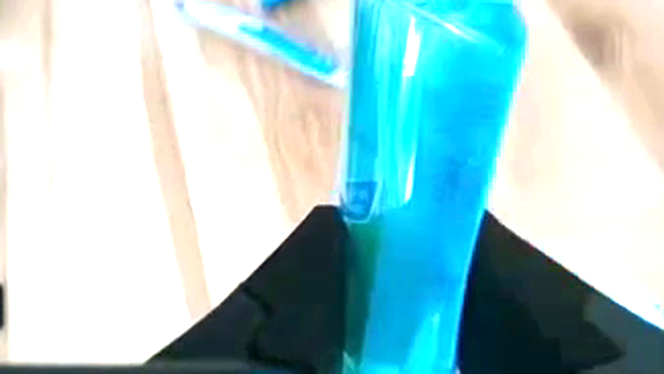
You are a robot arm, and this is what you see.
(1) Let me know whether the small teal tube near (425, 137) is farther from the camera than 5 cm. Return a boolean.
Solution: True
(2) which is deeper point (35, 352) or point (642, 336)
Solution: Point (35, 352)
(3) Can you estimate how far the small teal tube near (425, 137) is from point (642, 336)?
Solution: 3.3 cm
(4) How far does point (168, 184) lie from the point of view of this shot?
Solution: 31.7 cm
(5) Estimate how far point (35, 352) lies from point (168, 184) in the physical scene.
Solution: 10.2 cm
